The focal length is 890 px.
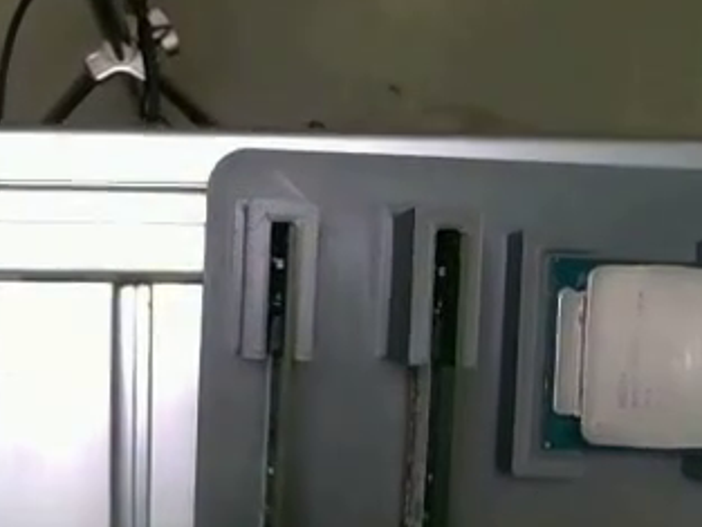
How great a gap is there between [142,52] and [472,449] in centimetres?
53.9

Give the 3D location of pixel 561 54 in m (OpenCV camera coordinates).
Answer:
(0.251, -0.251, 1.151)

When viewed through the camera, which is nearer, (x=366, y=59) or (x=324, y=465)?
(x=324, y=465)

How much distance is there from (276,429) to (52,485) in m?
0.060

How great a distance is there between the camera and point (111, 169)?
215mm

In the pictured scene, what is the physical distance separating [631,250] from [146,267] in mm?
117

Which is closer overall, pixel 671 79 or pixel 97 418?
pixel 97 418

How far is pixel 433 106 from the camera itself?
111.6 cm

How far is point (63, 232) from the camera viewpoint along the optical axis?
0.697 feet

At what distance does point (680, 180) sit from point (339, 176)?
8.4cm

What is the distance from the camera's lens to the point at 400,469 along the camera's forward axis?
0.705 ft

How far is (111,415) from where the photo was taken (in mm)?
213

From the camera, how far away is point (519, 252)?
216 millimetres

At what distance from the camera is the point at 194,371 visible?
0.711ft

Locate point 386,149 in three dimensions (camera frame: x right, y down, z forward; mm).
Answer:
(8, -27, 222)

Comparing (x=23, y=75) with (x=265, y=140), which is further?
(x=23, y=75)

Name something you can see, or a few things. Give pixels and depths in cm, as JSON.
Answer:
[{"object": "ram", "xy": [272, 469], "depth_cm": 20.3}]

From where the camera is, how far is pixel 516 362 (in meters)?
0.213
